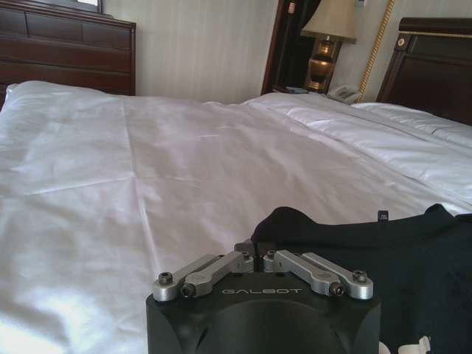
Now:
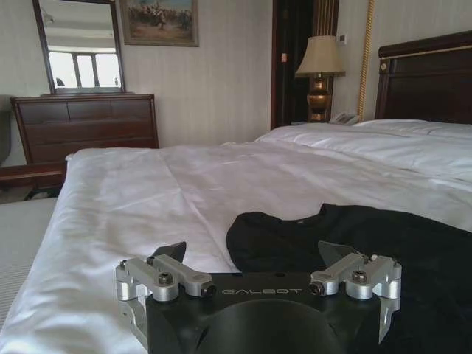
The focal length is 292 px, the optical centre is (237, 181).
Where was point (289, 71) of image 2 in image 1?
[294, 25]
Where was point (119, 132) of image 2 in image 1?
[90, 62]
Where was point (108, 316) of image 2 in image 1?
out of view
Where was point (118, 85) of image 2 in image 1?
[94, 2]
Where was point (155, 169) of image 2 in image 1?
[110, 131]
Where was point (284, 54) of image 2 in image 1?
[292, 3]
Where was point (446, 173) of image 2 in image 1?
[458, 195]
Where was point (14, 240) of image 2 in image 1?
out of view
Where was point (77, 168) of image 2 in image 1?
[10, 110]
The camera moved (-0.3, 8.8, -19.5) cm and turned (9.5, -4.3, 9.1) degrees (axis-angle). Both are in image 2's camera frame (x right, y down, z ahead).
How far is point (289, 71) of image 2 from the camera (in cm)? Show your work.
Same point in image 1: (294, 25)
Lens distortion: small
With the camera's turn undone = (294, 25) rotated by (-9.5, 4.3, -9.1) degrees = (292, 73)
Parallax in x = 292 − 289 = 3 px, too small to triangulate
Depth ≈ 362.7 cm
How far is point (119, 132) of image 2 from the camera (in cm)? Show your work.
Same point in image 1: (90, 62)
Lens distortion: small
With the camera's turn undone = (90, 62) rotated by (-9.5, 4.3, -9.1) degrees = (110, 139)
Parallax in x = 110 − 119 = -9 px, too small to triangulate
Depth ≈ 275.9 cm
